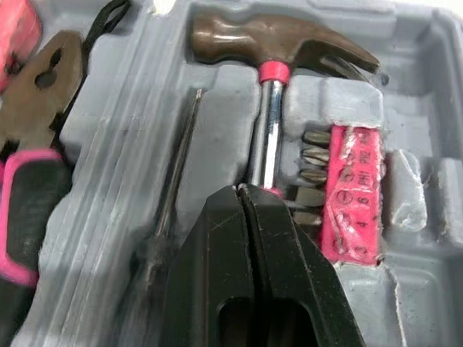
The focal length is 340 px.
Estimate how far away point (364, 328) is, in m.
0.09
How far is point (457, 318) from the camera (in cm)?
9.8
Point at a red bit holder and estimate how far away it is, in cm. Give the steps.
Position in the image: (351, 226)
Endpoints: (326, 193), (379, 197)
Apparent span = sqrt((379 - 326)^2 + (197 - 193)^2) = 53 px
Physical span ≈ 1.7 cm
Distance from the camera = focal length * physical span / apparent span = 340 * 1.7 / 53 = 10.9 cm
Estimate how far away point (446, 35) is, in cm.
13.2
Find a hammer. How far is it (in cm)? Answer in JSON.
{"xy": [277, 44], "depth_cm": 13.2}
